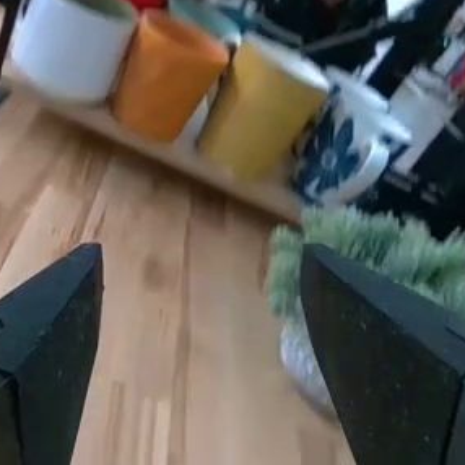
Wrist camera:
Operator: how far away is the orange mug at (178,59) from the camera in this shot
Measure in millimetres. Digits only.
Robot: 452
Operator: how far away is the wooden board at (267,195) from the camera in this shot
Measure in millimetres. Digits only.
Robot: 528
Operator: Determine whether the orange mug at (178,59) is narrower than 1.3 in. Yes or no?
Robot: No.
